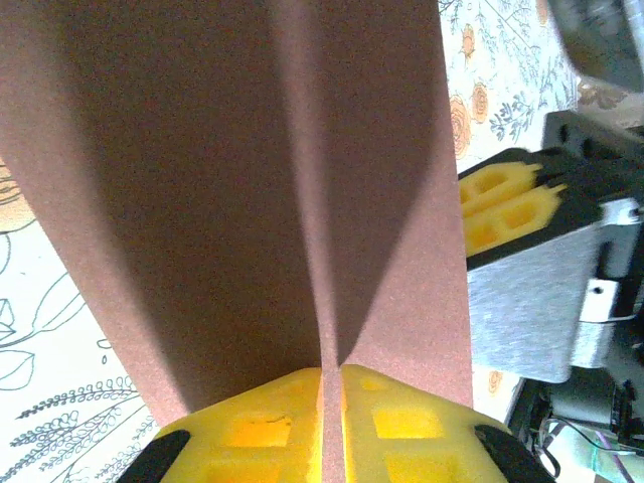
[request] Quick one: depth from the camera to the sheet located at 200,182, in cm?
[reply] Somewhere near 8.7 centimetres.
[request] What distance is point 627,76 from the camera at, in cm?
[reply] I'd estimate 10.3 centimetres.
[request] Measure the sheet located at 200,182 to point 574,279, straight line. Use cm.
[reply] Straight line: 9.7 centimetres.
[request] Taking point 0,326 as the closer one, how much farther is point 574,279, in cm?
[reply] Close to 2.1 centimetres.
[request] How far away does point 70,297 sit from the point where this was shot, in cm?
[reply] That's 9.0 centimetres.
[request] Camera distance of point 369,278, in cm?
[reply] Maybe 10.3 centimetres.
